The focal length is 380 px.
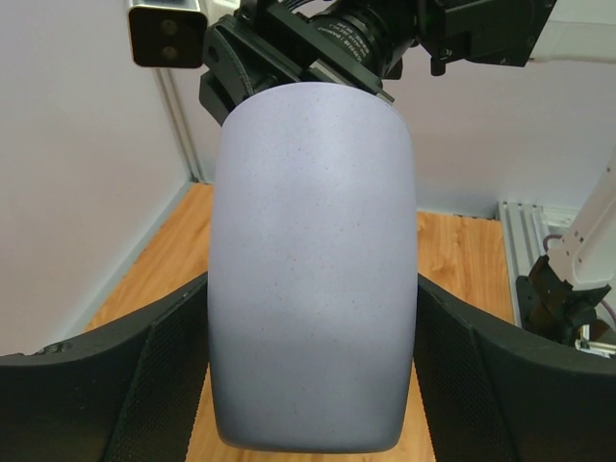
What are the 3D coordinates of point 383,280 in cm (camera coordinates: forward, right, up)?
(10.3, 1.9, -1.3)

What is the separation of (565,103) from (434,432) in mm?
714

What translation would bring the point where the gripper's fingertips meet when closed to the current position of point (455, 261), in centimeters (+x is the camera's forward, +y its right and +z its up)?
(55.6, 26.7, -3.1)

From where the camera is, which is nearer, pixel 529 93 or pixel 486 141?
pixel 529 93

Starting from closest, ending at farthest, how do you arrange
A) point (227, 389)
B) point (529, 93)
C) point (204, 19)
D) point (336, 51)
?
point (227, 389), point (336, 51), point (204, 19), point (529, 93)

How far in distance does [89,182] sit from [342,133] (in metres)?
0.671

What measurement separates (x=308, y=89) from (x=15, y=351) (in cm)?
66.2

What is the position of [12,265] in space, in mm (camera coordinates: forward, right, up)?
(533, -433, -45)

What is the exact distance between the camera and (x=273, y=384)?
96 millimetres

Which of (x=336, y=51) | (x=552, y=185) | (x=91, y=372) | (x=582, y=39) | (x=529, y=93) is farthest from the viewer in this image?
(x=552, y=185)

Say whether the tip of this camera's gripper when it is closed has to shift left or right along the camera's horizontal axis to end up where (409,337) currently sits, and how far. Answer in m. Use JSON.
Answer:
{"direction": "right", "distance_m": 0.029}

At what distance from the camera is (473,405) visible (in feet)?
0.311

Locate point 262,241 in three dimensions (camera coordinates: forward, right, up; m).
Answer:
(0.103, -0.014, -0.002)

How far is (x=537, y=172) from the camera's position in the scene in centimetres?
74.5

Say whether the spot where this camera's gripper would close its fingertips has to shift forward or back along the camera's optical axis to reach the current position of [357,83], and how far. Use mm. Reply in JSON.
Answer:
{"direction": "forward", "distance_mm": 31}

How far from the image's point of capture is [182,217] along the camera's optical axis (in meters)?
0.828

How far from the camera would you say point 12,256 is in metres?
0.530

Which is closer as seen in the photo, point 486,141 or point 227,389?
point 227,389

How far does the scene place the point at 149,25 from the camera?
0.663 ft

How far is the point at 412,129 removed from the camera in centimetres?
74.3

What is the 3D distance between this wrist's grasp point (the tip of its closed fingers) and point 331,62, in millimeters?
108

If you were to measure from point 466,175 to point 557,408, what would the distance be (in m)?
0.791

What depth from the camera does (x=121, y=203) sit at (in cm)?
72.8

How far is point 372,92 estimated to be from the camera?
0.589 ft

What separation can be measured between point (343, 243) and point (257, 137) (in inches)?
1.67

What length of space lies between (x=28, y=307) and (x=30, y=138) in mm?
253

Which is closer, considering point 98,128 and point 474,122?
point 98,128
